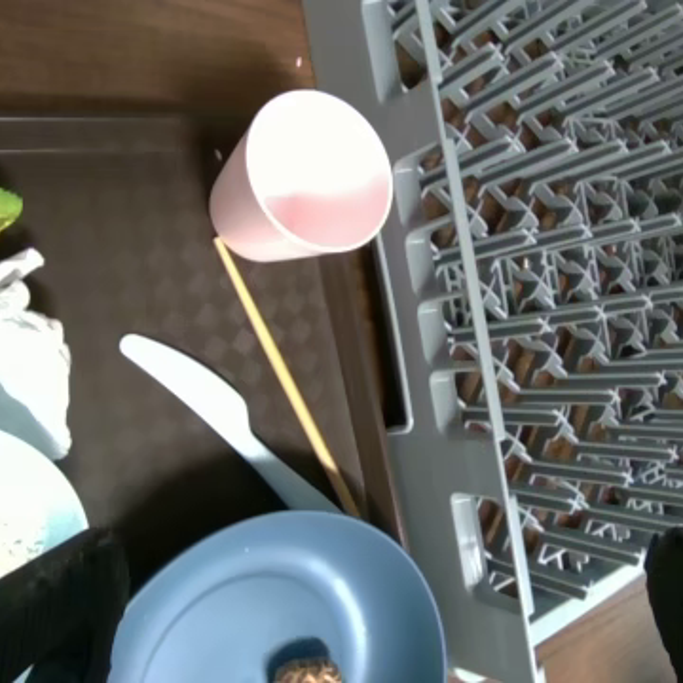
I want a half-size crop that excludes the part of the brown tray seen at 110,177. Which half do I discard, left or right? Left
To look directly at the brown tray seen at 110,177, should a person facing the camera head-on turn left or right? Right
